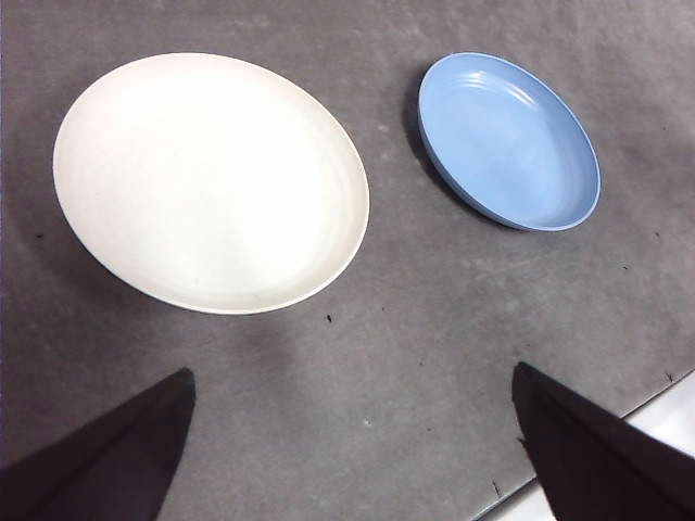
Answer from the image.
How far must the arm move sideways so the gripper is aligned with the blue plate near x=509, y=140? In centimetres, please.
It's 15.2 centimetres right.
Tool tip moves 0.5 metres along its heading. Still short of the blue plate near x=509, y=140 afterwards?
Nope
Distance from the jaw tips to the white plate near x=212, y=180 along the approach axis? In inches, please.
9.4 inches forward.
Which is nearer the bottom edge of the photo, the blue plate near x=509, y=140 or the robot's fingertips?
The robot's fingertips are nearer the bottom of the photo than the blue plate near x=509, y=140.
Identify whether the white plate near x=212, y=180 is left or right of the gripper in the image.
Confirmed: left.
